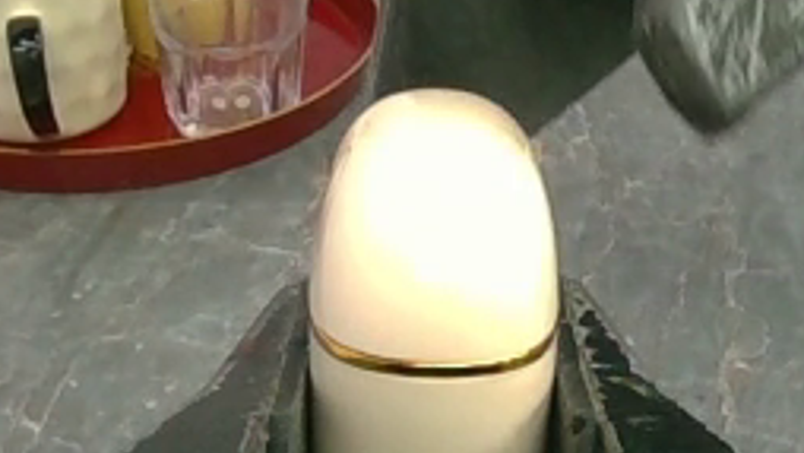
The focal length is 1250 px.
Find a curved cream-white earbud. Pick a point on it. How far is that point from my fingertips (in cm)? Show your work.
Where the fingertips would meet: pixel (444, 316), depth ≈ 14.9 cm
Curved cream-white earbud: pixel (435, 264), depth ≈ 10.3 cm
Ahead = object depth − fingertip depth = 10.3 − 14.9 = -4.6 cm
Right of the fingertips ≈ 0.0 cm
Down from the fingertips ≈ -1.0 cm
Distance = √(ahead² + right² + down²) = √((-4.6)² + 0.0² + (-1.0)²) = 4.7 cm
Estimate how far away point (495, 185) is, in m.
0.11
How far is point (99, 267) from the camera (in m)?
0.53
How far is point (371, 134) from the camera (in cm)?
11.5
